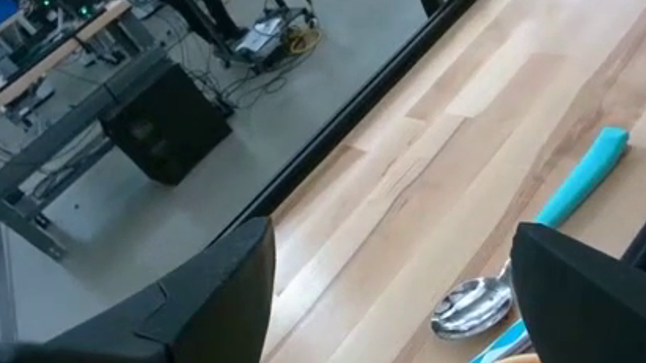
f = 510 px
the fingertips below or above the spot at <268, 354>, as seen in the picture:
Above.
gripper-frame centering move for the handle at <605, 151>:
Right by 17 cm; down by 6 cm.
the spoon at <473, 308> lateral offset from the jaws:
Right by 7 cm.
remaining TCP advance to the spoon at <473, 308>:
16 cm.
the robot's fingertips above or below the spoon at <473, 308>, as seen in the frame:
Above.
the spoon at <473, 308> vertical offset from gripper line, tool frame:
Down by 14 cm.
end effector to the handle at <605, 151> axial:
23 cm.
